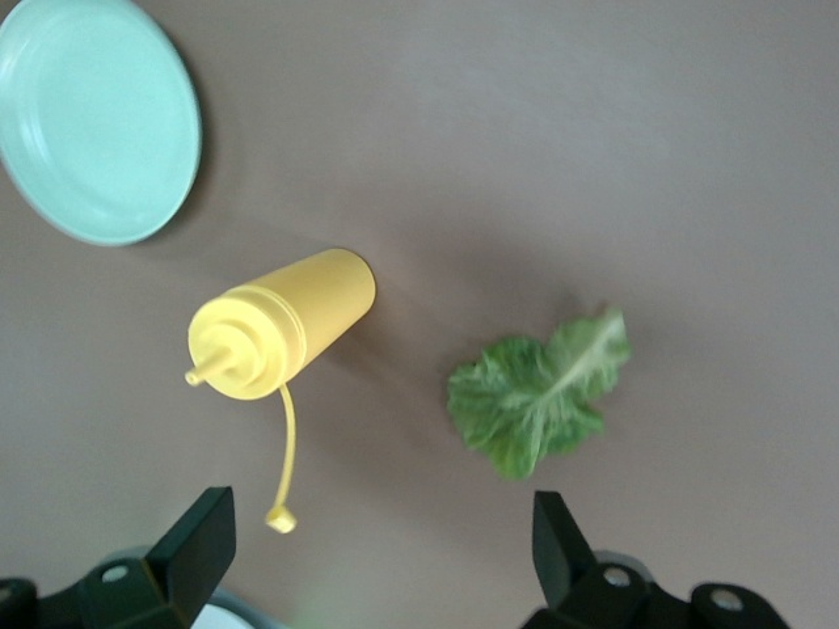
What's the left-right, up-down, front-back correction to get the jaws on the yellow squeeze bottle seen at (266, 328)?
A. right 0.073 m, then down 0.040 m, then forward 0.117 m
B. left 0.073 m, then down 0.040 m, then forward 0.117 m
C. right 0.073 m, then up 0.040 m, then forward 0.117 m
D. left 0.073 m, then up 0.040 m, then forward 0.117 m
D
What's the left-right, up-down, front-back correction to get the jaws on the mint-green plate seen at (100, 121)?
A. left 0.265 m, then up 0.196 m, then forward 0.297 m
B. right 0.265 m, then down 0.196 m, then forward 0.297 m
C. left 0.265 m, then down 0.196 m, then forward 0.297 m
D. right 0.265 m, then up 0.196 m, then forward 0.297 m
A
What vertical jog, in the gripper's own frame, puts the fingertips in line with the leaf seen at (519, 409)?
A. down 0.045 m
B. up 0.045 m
A
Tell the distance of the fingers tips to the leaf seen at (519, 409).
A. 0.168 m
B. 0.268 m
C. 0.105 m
B
